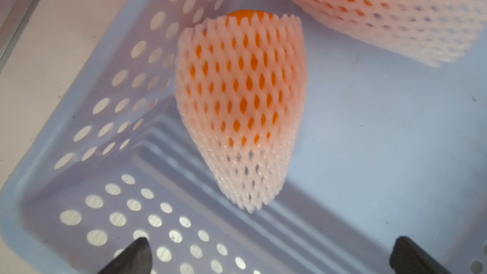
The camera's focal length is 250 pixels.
To line the gripper up with the light blue basket at x=439, y=156, it needs to move 0.124 metres right.
